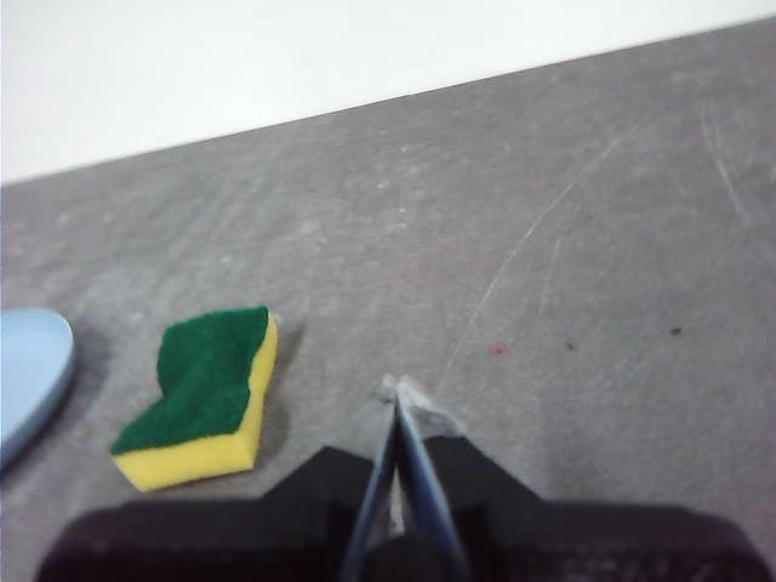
Give the horizontal offset in the image from the fingertips to the plate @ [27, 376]. Roughly is fine. Don't use digits. left: twenty-six centimetres
teleop check: sideways distance from claw to the sponge? Roughly is fine. Don't use digits. left: ten centimetres
Report the distance the plate lies ahead of the fingertips along the gripper's heading. Roughly is fine. Don't use digits. twenty-two centimetres
Would the gripper still be short of the sponge after advancing 6.8 centimetres in the direction it points? (yes/no) yes
